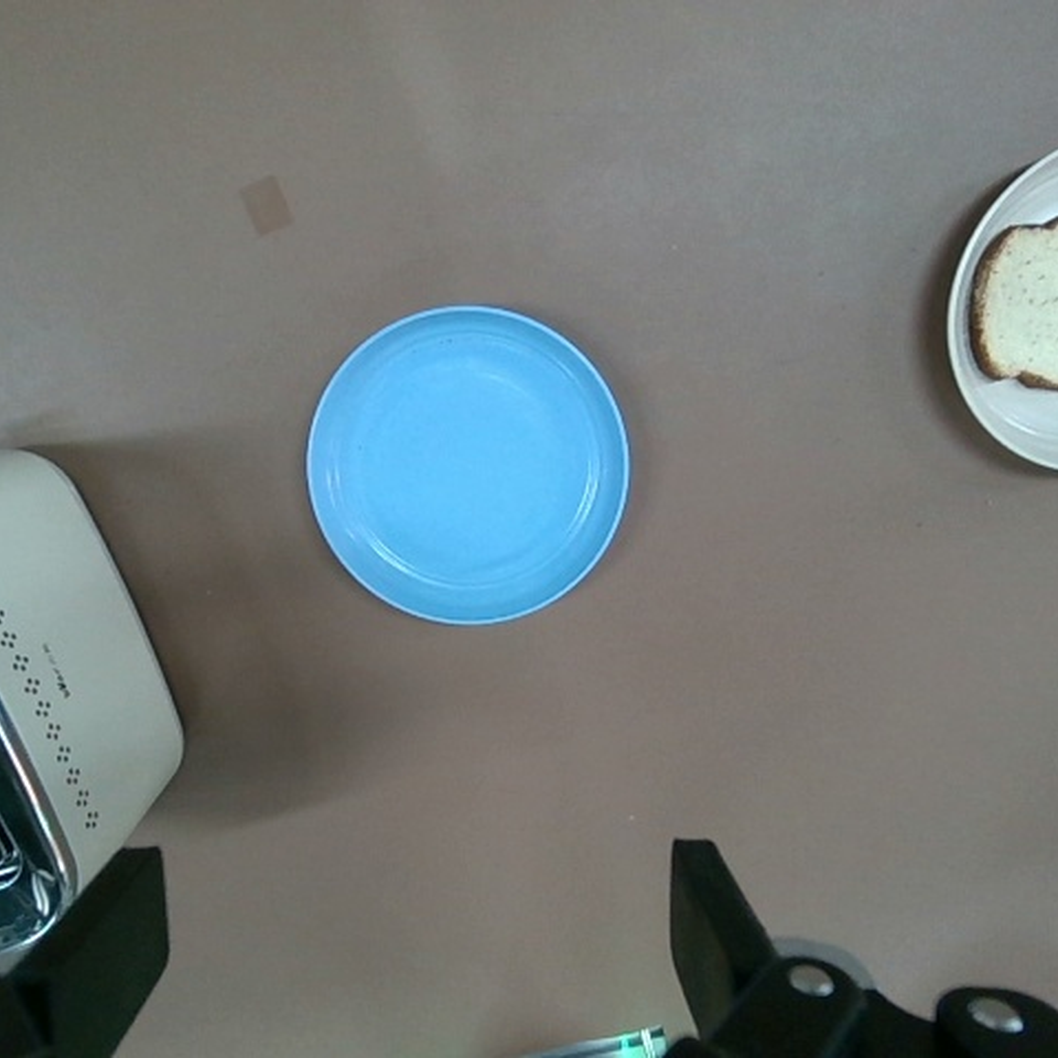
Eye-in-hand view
Q: how wide would u say the blue plate near (x=468, y=441) is
(Unit: m) Round it. Number only.
A: 0.20
Q: In this picture, how far from the camera is the blue plate near (x=468, y=441)? (Unit: m) Round it. Number only.
A: 0.54
